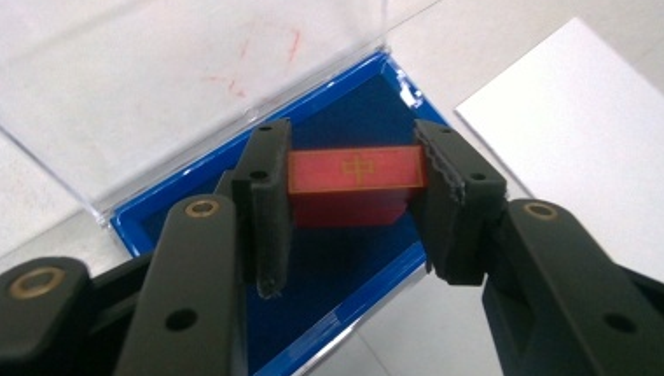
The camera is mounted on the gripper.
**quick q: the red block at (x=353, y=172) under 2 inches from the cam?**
No.

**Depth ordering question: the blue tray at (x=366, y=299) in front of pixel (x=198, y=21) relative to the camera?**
Yes.

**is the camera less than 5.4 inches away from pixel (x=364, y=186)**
Yes.

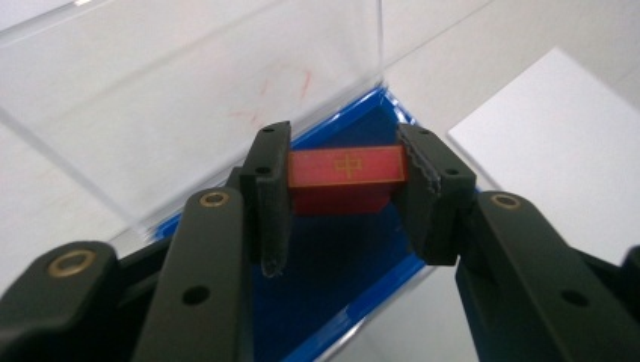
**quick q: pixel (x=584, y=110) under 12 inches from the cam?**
Yes.

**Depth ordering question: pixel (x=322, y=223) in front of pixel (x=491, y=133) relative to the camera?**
Yes.

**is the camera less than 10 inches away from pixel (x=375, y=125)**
Yes.

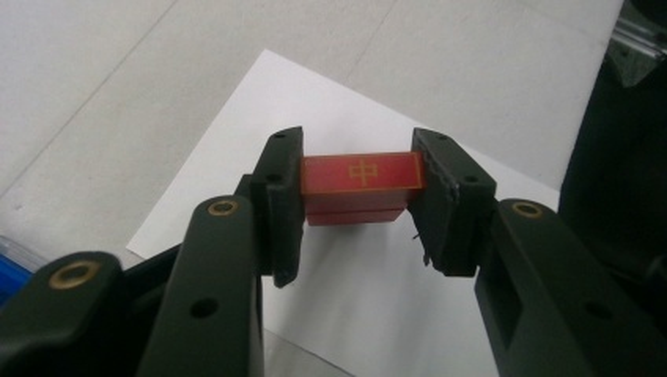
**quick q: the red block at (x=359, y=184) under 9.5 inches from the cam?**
Yes.

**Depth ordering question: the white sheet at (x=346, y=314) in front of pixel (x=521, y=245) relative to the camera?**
No.

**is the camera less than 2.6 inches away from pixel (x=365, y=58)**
No.

